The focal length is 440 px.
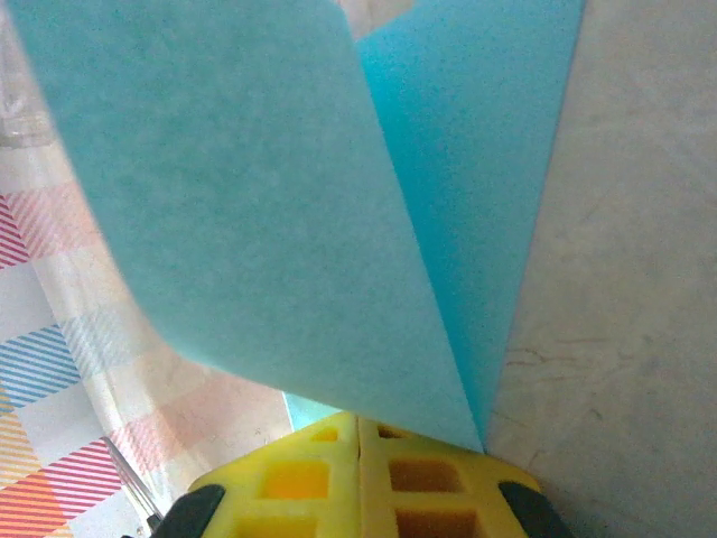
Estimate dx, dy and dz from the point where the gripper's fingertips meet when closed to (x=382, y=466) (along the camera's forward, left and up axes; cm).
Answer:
(-2.5, -0.3, 0.5)

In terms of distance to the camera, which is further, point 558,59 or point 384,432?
point 384,432

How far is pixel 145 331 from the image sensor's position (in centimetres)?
21.6

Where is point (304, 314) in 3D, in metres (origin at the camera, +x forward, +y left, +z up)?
(0.065, 0.007, -0.006)

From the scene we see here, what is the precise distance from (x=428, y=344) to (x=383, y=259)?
15 mm

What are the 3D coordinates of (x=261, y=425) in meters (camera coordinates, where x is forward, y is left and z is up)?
(0.141, 0.030, -0.050)

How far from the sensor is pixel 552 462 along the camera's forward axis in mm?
62

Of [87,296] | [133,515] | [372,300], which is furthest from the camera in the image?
[133,515]

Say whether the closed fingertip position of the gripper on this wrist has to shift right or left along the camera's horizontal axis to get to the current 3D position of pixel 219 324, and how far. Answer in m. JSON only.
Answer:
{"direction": "left", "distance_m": 0.022}

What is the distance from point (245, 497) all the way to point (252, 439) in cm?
9.8

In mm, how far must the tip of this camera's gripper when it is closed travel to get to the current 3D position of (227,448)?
107

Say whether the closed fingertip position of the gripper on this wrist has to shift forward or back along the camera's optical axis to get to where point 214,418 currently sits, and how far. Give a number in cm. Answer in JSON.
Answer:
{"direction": "forward", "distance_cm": 8.5}

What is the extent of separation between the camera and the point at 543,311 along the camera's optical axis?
0.183ft

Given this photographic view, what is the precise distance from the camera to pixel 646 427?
0.051 meters

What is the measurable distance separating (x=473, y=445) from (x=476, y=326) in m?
0.022

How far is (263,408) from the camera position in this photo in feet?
0.443

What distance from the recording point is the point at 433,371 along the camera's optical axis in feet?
0.223

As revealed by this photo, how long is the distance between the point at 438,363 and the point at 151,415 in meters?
0.264

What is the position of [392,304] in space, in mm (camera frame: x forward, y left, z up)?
(64, -6, -5)

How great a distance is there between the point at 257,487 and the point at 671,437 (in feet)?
0.176

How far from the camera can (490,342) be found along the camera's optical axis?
6.3 centimetres

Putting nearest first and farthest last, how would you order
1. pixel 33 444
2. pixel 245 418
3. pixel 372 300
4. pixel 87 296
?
pixel 372 300 < pixel 245 418 < pixel 87 296 < pixel 33 444

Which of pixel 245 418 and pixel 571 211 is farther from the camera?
pixel 245 418

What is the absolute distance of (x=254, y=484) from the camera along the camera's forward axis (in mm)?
64

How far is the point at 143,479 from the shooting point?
16.39 inches

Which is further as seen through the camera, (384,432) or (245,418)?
(245,418)

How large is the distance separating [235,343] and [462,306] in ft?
0.113
